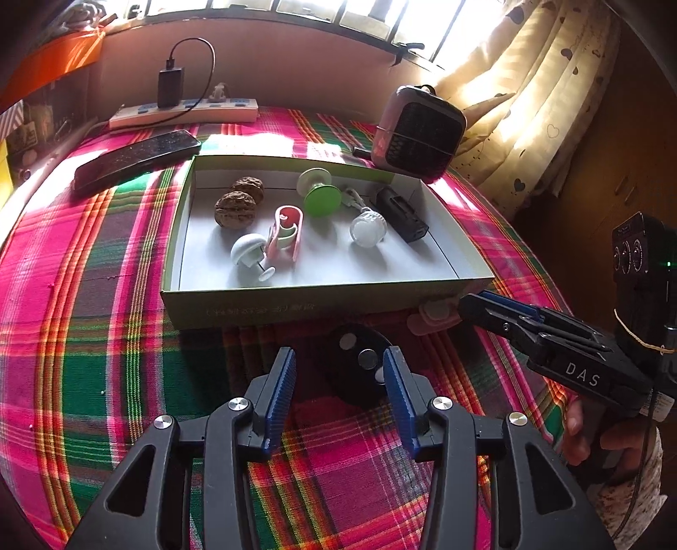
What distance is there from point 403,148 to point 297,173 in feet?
0.538

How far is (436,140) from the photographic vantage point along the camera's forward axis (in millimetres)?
293

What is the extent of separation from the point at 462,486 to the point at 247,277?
159 millimetres

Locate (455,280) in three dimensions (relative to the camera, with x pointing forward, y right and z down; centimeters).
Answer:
(17.4, 8.3, -0.5)

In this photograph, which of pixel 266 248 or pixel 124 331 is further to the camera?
pixel 266 248

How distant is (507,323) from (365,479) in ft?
0.394

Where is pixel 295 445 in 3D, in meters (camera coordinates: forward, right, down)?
(0.114, -0.022, 0.080)

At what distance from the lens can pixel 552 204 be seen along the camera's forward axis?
727 millimetres

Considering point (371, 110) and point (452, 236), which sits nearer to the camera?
point (452, 236)

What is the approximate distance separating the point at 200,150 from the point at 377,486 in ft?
1.168

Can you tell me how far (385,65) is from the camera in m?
0.441

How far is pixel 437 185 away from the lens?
38.9 centimetres

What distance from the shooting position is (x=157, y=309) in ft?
0.429

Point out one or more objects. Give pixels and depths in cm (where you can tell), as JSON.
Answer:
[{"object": "black block", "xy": [400, 213], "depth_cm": 23.9}, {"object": "plaid cloth", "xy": [105, 330]}, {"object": "clear round cap", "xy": [368, 228]}, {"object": "pink clip-like case", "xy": [285, 233], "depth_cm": 18.4}, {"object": "power strip", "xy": [226, 111], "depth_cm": 30.8}, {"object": "black round disc", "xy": [360, 360], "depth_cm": 13.4}]

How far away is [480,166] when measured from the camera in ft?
2.215

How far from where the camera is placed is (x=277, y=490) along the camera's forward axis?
0.315 feet

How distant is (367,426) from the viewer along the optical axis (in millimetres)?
131

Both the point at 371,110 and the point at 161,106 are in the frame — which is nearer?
the point at 161,106
